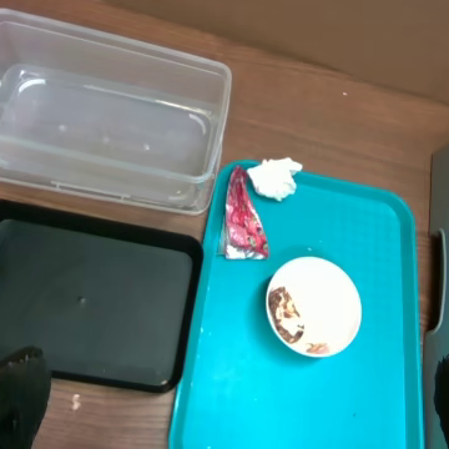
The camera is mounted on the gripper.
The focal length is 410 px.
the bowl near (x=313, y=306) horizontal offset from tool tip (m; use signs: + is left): -0.088
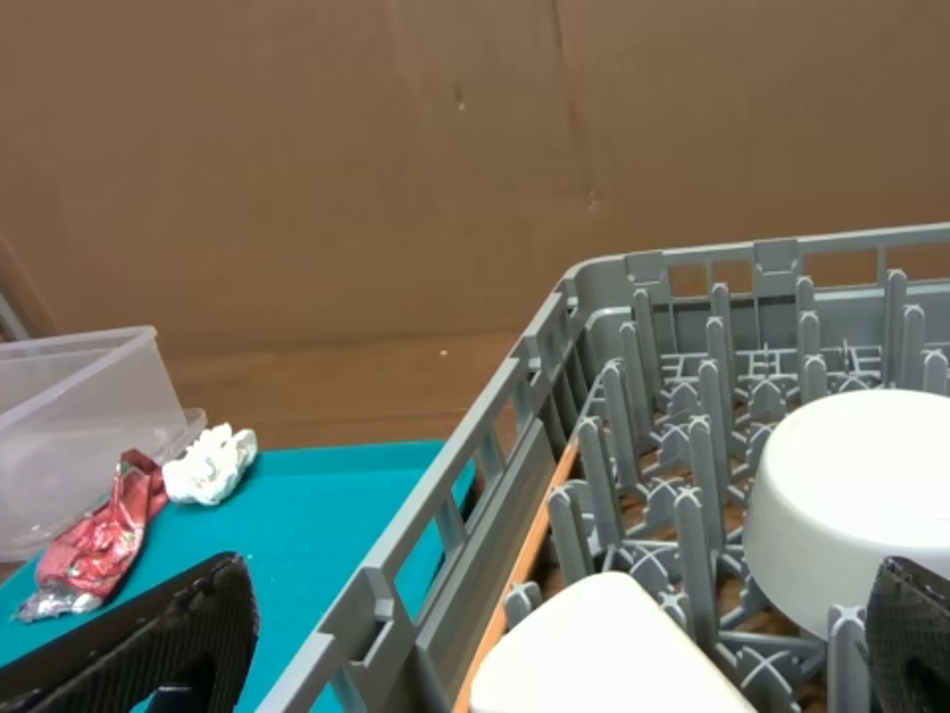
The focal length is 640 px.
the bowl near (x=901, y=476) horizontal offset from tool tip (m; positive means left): -0.121
